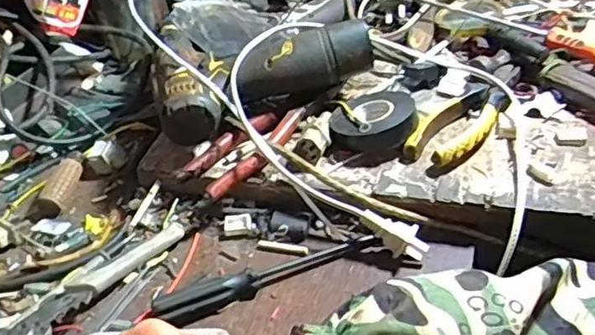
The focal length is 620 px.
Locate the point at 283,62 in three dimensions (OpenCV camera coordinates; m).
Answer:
(-0.012, -0.090, 0.535)

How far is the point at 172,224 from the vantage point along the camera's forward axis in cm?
50.5

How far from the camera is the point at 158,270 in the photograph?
47.9 centimetres

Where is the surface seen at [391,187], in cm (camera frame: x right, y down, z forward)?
(7.5, 1.6, 49.3)

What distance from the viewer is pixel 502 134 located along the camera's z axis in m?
0.532

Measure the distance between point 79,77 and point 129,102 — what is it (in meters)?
0.100

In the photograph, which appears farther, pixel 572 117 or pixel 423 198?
pixel 572 117

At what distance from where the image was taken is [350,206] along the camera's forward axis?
47.7 centimetres

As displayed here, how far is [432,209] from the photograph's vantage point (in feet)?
1.577

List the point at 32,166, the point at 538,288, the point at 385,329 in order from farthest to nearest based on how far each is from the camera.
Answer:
1. the point at 32,166
2. the point at 538,288
3. the point at 385,329

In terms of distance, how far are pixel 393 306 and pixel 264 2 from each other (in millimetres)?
528

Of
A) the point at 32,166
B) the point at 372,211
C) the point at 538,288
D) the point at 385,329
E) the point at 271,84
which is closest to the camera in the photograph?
the point at 385,329

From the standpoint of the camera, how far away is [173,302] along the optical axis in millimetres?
433

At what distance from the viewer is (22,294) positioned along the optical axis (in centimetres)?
46.6

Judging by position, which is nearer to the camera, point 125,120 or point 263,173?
point 263,173

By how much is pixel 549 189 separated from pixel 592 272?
0.095 meters

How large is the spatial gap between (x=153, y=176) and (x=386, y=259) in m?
0.215

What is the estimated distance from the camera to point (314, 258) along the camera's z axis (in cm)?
47.6

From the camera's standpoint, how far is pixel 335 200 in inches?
18.83

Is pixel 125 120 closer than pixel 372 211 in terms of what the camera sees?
No

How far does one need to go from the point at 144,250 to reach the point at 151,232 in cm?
4.0

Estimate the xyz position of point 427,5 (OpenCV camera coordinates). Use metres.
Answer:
(0.141, -0.175, 0.669)

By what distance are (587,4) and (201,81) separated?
1.476 ft
